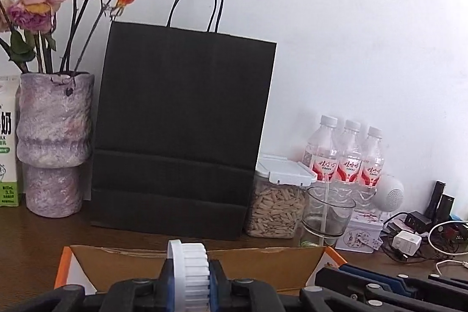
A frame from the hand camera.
(1) Taking the black paper bag at (182, 98) as the reference point, is the cardboard box at (95, 268) to the right or to the left in the picture?
Solution: left
(2) Does the width of the black paper bag at (182, 98) fall short of 0.6 m?
Solution: yes
(3) Looking through the camera, how would the white ribbed bottle cap at (189, 257) have to move, left/right, up/down and forward/back, to end up at the cardboard box at (95, 268)? In meters, please.
Solution: left: 0.107 m, down: 0.062 m and forward: 0.207 m
